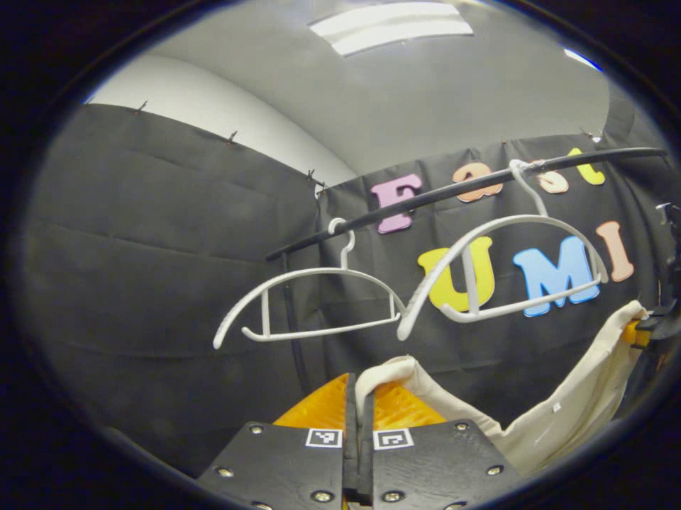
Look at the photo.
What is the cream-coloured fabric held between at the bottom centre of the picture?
The cream fabric is held between the jaws of the gripper in the foreground.
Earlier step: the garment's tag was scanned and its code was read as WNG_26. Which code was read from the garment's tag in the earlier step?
The code read from the garment's tag was WNG_26.
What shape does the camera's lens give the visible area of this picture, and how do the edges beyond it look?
The view is a rounded, fisheye-like oval, and the edges beyond it are black.
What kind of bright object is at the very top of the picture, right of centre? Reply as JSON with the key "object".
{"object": "ceiling light"}
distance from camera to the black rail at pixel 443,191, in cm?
27.9
